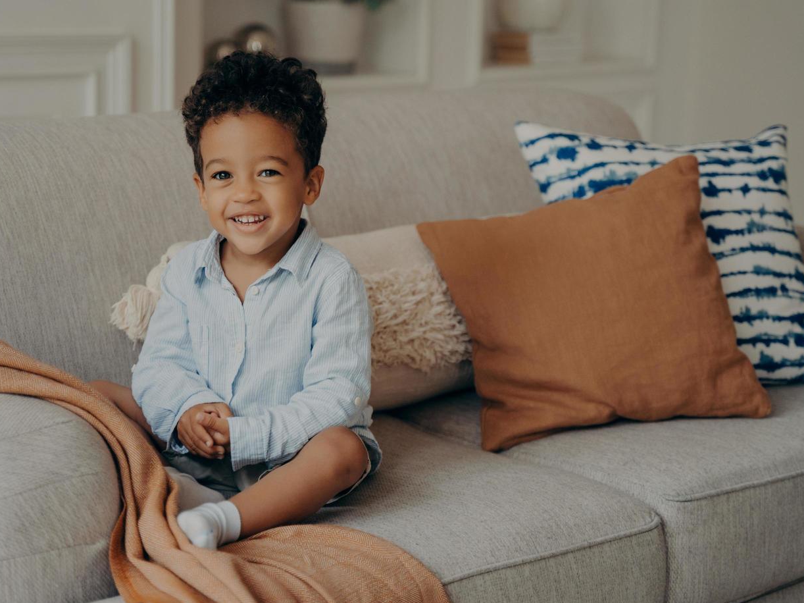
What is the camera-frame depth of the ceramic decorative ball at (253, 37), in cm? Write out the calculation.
Opposite edges: (234, 37), (276, 37)
True size across the line of sight ≈ 12.5 cm
Apparent size = 276 - 234 = 42 px
Focal length ≈ 1110 px
Distance = focal length × true size / apparent size = 1110 × 12.5 / 42 = 330.4 cm
